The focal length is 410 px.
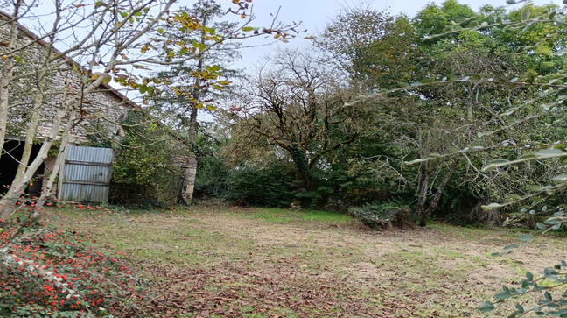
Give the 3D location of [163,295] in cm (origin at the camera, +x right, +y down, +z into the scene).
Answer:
(-118, 134, 396)

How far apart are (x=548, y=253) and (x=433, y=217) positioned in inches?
216

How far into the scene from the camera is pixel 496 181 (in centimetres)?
962

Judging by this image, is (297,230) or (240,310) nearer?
(240,310)

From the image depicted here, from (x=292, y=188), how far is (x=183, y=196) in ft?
13.2

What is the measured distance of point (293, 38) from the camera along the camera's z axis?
3.33m

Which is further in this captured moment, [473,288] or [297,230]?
[297,230]

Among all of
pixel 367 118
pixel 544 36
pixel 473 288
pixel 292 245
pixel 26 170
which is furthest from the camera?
pixel 367 118

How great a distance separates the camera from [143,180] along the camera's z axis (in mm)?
10978

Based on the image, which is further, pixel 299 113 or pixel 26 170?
pixel 299 113

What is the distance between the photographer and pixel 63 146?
3442 mm

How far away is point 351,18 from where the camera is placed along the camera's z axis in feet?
51.4

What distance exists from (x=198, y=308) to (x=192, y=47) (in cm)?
231

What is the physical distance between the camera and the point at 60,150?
342 cm

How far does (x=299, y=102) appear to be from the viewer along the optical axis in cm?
1332

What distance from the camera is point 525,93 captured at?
983 centimetres

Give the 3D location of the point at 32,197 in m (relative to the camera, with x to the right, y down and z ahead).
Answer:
(-2.04, 0.31, 3.27)

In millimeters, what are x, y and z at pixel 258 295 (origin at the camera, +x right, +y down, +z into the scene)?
(-256, 1398, 4171)

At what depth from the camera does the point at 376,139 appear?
13.9 meters

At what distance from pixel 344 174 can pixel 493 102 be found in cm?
509

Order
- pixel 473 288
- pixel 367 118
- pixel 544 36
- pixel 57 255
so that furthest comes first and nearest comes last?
1. pixel 367 118
2. pixel 473 288
3. pixel 57 255
4. pixel 544 36

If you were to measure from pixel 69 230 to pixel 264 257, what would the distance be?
118 inches

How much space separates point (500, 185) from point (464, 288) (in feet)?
19.5
